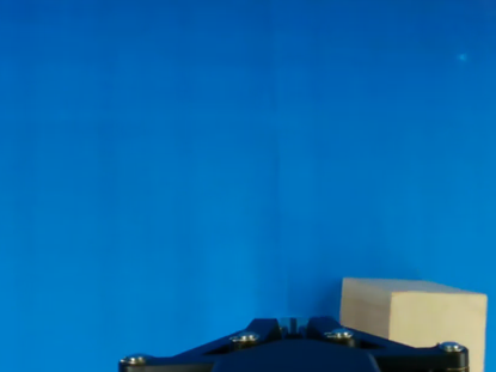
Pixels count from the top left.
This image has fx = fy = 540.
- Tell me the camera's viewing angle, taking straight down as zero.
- approximately 15°
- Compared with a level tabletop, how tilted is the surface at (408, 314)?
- approximately 1°
